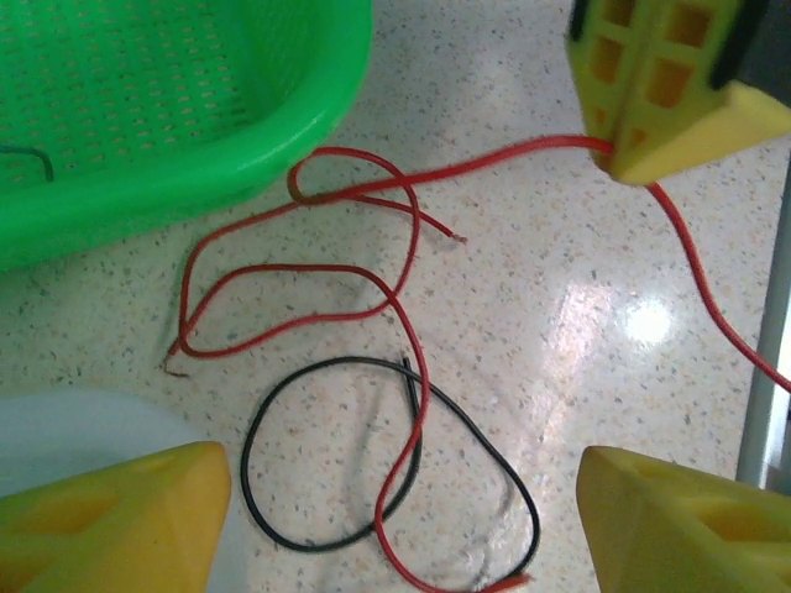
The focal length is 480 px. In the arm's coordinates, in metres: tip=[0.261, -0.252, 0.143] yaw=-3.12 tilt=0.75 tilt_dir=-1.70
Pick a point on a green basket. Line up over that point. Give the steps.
Green basket: pixel (166, 108)
Going straight down, the gripper lands at: (365, 446)
Error right in the image ≈ -0.104 m
Error up in the image ≈ 0.161 m
Image right, in the arm's axes = (cos(yaw), sin(yaw)) = (cos(-3.12), sin(-3.12)) = (-1.000, -0.022)
Image up, in the arm's axes = (-sin(yaw), cos(yaw)) = (0.022, -1.000)
Move = error right × image right + error up × image up = -0.104 × (-1.000, -0.022) + 0.161 × (0.022, -1.000) = (0.108, -0.159) m
New position = tip + move = (0.261, -0.252) + (0.108, -0.159) = (0.369, -0.411) m
Length of the move = √(0.108² + (-0.159)²) = 0.192 m
Lined up already (within 0.02 m)? 0.192 ≥ 0.02, so no
